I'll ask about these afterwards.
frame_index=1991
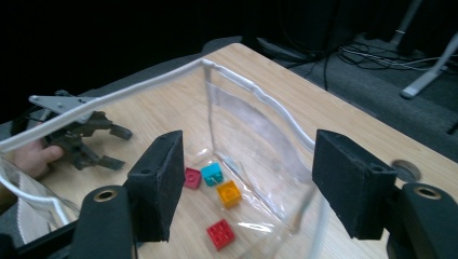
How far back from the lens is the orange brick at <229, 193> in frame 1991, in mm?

370 mm

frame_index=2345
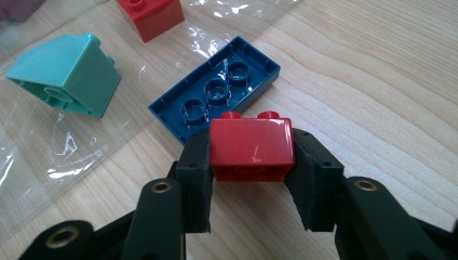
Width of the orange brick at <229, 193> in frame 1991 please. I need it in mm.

32 mm

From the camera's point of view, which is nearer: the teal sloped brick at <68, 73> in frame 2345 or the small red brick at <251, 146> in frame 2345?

the small red brick

